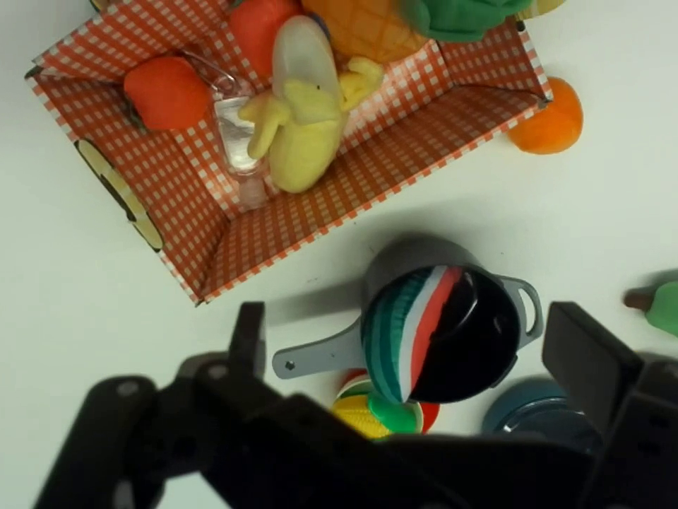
Q: Give the depth of the red-checkered basket at x=397, y=151 relative to the camera.
A: Somewhere near 36.1 cm.
Q: Based on this photo, what's the distance between the red-checkered basket at x=397, y=151 and the pineapple at x=366, y=29?
A: Looks like 8.5 cm.
Q: Who's closer to the camera, the pineapple at x=366, y=29 or the black pot at x=468, y=339?
A: The pineapple is nearer the lens.
Q: I'd like to know which is nearer the camera: the point at x=514, y=290 or the point at x=626, y=339.
A: Should be the point at x=514, y=290.
Q: camera to the yellow plush toy at x=306, y=142 distance pls
A: About 34.0 cm from the camera.
Q: Tell me the distance between the yellow plush toy at x=306, y=142 and the black pot at x=468, y=339.
A: It comes to 20.7 cm.
Q: Checking: how far is the point at x=514, y=290 from the point at x=592, y=214?
A: Estimated: 11.7 cm.
Q: Compute the norm of the vector from the point at x=577, y=47 to the point at x=226, y=237.
A: That's roughly 29.9 cm.
